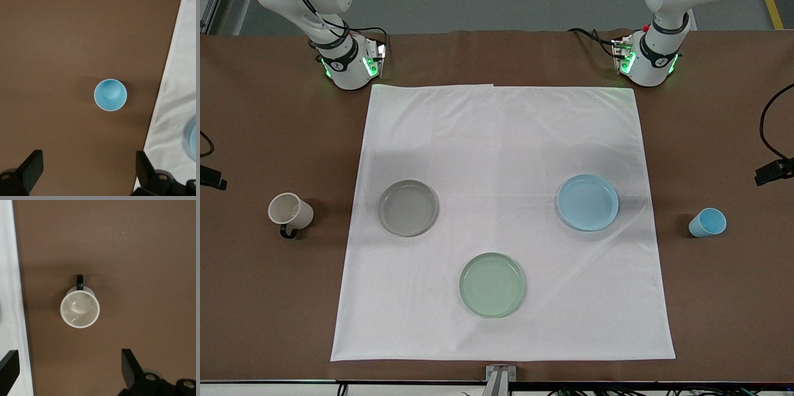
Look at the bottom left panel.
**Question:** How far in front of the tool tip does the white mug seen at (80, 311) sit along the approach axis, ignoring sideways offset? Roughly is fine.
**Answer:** Approximately 34 centimeters.

